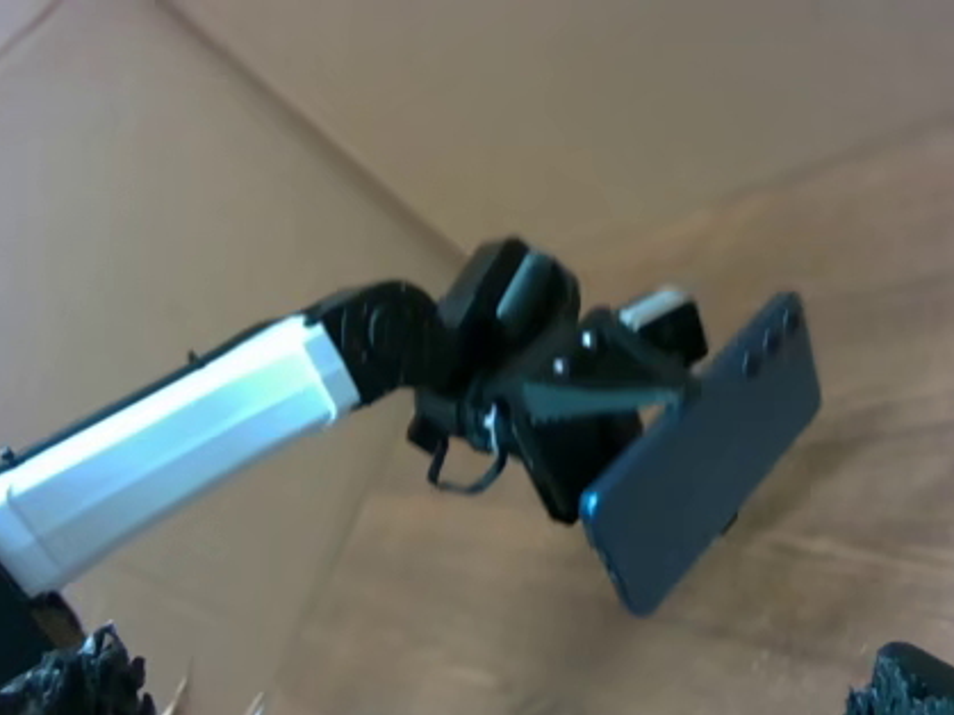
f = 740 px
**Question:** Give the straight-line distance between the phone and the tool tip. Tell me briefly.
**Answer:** 9.6 inches.

